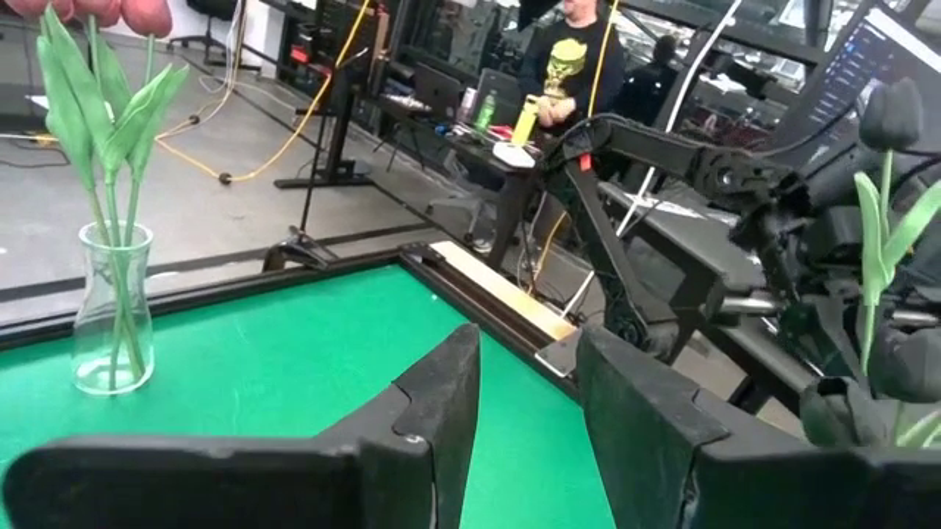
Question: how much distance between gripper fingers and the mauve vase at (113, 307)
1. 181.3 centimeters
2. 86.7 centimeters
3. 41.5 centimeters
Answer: 3

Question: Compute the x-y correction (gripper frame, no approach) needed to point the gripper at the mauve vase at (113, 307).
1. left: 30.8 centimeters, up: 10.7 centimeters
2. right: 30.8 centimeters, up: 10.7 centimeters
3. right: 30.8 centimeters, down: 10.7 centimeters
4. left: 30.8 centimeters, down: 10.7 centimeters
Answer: 4

